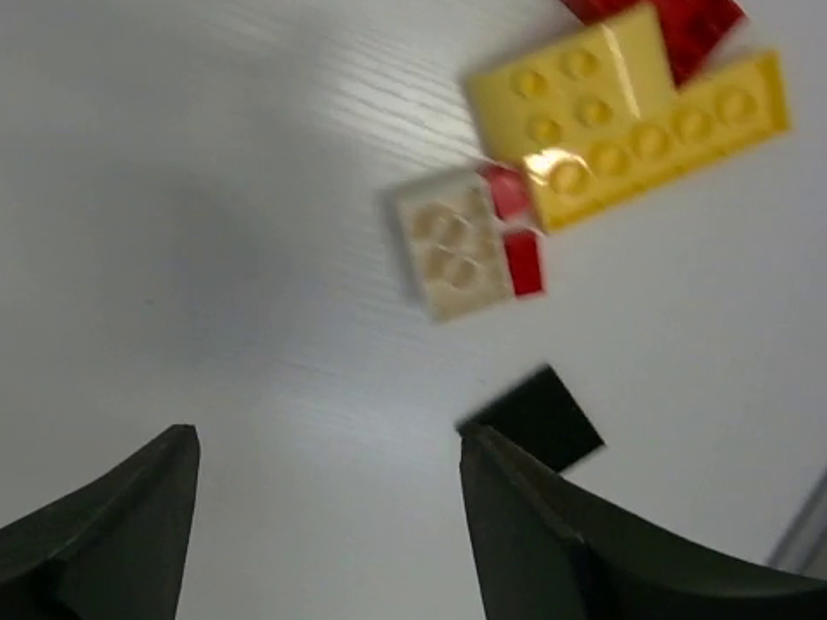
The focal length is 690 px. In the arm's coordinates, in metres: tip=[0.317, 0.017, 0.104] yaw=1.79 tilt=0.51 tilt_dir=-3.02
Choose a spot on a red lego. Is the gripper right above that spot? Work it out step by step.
Red lego: at (522, 245)
Going straight down, the gripper lands at: (314, 283)
Gap right in the image: about 0.077 m
Gap up in the image: about 0.017 m
Image right, in the arm's axes = (cos(yaw), sin(yaw)) = (cos(1.79), sin(1.79)) = (-0.217, 0.976)
Image up, in the arm's axes = (-sin(yaw), cos(yaw)) = (-0.976, -0.217)
Move = gap right * image right + gap up * image up = 0.077 * (-0.217, 0.976) + 0.017 * (-0.976, -0.217) = (-0.033, 0.071) m
New position = tip + move = (0.317, 0.017) + (-0.033, 0.071) = (0.284, 0.088) m
Length of the move = sqrt((-0.033)^2 + 0.071^2) = 0.078 m
Lined up (within 0.02 m)? 0.078 >= 0.02, so no
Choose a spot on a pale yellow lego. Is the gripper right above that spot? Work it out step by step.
Pale yellow lego: at (576, 92)
Going straight down, the gripper lands at: (314, 283)
Gap right in the image: about 0.085 m
Gap up in the image: about 0.070 m
Image right, in the arm's axes = (cos(yaw), sin(yaw)) = (cos(1.79), sin(1.79)) = (-0.217, 0.976)
Image up, in the arm's axes = (-sin(yaw), cos(yaw)) = (-0.976, -0.217)
Move = gap right * image right + gap up * image up = 0.085 * (-0.217, 0.976) + 0.070 * (-0.976, -0.217) = (-0.087, 0.068) m
New position = tip + move = (0.317, 0.017) + (-0.087, 0.068) = (0.230, 0.085) m
Length of the move = sqrt((-0.087)^2 + 0.068^2) = 0.110 m
Lined up (within 0.02 m)? 0.110 >= 0.02, so no
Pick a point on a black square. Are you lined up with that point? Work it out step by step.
Black square: at (538, 414)
Going straight down, the gripper lands at: (314, 283)
Gap right in the image: about 0.093 m
Gap up in the image: about -0.059 m
Image right, in the arm's axes = (cos(yaw), sin(yaw)) = (cos(1.79), sin(1.79)) = (-0.217, 0.976)
Image up, in the arm's axes = (-sin(yaw), cos(yaw)) = (-0.976, -0.217)
Move = gap right * image right + gap up * image up = 0.093 * (-0.217, 0.976) + (-0.059) * (-0.976, -0.217) = (0.037, 0.104) m
New position = tip + move = (0.317, 0.017) + (0.037, 0.104) = (0.354, 0.121) m
Length of the move = sqrt(0.037^2 + 0.104^2) = 0.110 m
Lined up (within 0.02 m)? 0.110 >= 0.02, so no
